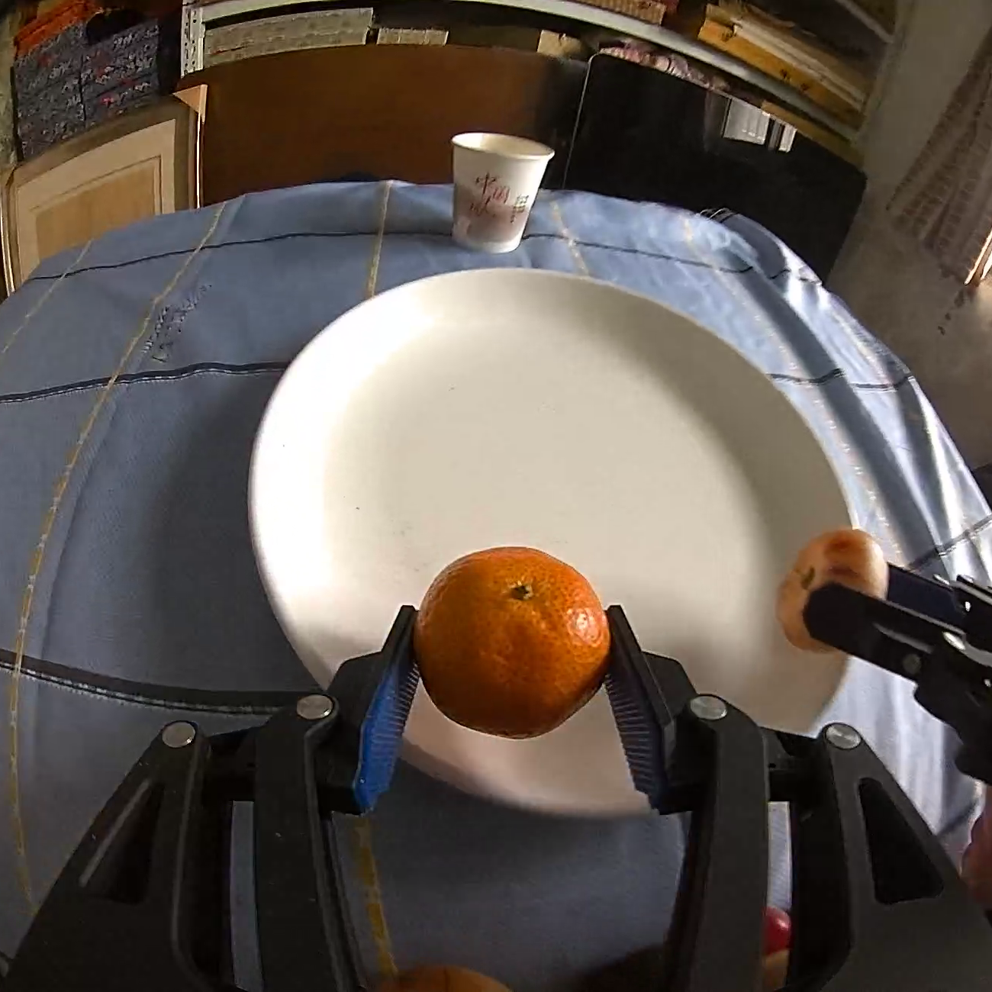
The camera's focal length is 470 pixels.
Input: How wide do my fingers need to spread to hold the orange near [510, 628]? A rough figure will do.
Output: approximately 43 mm
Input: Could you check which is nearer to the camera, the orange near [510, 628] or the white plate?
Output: the orange
